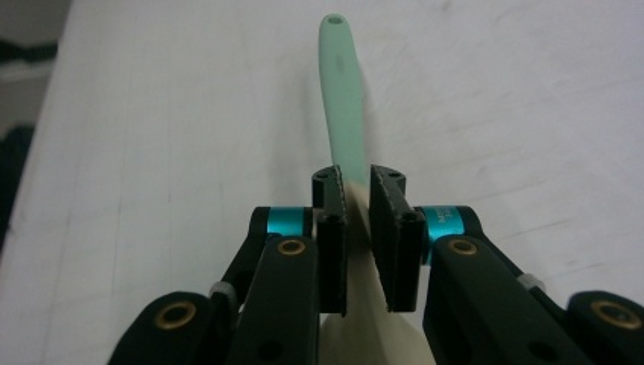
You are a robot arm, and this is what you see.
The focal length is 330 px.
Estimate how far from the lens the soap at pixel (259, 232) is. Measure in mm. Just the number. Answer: Not in the image.
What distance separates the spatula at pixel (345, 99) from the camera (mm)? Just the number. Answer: 156
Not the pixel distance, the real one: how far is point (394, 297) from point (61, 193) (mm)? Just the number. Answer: 175
